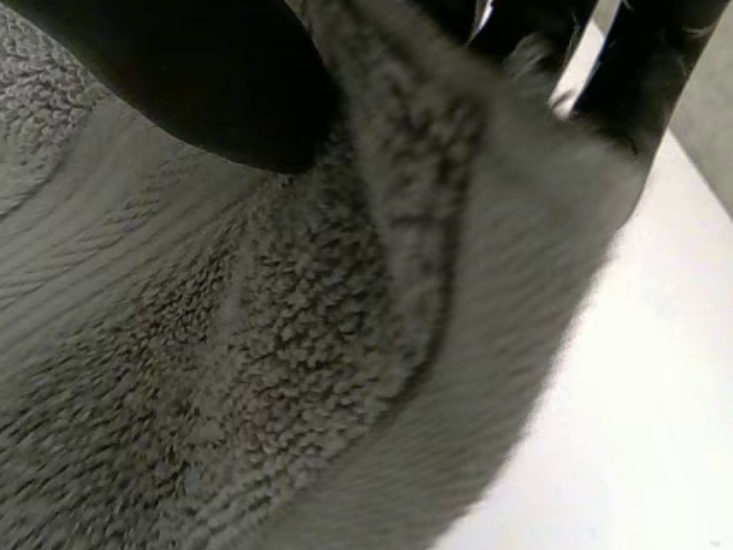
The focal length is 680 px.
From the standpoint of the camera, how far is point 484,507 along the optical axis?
27.3cm

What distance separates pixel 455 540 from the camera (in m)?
0.260

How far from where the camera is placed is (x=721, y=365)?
17.41 inches

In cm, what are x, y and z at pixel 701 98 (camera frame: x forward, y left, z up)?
(57.7, -29.1, 15.3)

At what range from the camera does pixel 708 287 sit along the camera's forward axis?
0.486 metres

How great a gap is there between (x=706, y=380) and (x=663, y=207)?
14.4 cm

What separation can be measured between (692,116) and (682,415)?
0.316 m

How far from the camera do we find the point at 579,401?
33.6 centimetres

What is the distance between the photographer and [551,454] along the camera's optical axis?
0.308 meters

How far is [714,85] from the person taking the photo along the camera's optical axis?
0.566 meters

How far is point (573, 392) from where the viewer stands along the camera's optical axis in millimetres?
337

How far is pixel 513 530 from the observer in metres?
0.277

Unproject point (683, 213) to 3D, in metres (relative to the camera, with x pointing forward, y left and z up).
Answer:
(0.521, -0.246, 0.048)

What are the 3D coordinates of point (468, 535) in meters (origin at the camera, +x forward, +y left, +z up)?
(0.264, -0.039, -0.100)
